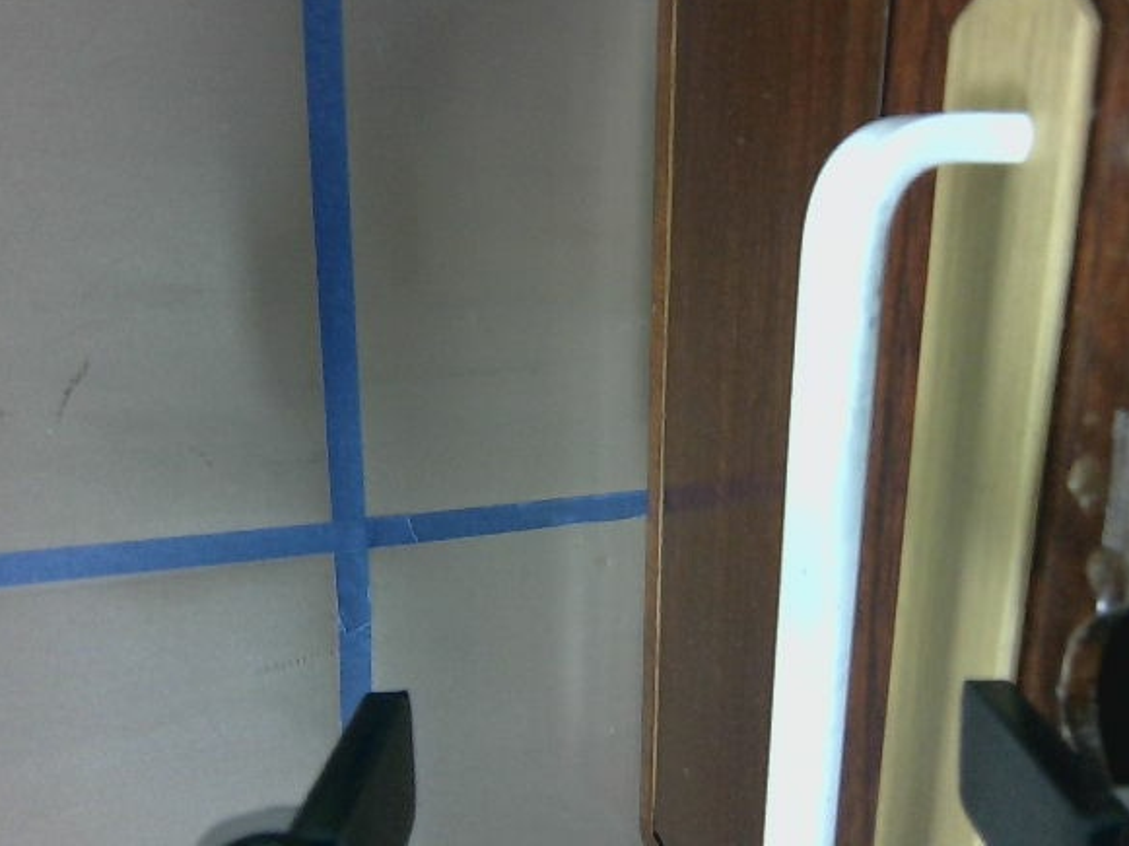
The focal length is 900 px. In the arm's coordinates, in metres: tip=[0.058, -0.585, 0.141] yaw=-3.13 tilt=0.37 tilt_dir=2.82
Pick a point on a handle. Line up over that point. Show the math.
Handle: at (883, 156)
Spot straight below the gripper: (496, 467)
Offset right in the image ≈ 0.026 m
Offset up in the image ≈ 0.095 m
Image right, in the arm's axes = (cos(yaw), sin(yaw)) = (cos(-3.13), sin(-3.13)) = (-1.000, -0.012)
Image up, in the arm's axes = (-sin(yaw), cos(yaw)) = (0.012, -1.000)
Move = offset right × image right + offset up × image up = 0.026 × (-1.000, -0.012) + 0.095 × (0.012, -1.000) = (-0.025, -0.095) m
Target = tip + move = (0.058, -0.585) + (-0.025, -0.095) = (0.033, -0.680) m
Length of the move = √((-0.025)² + (-0.095)²) = 0.098 m
Lined up to begin with (within 0.02 m)? 0.098 ≥ 0.02, so no
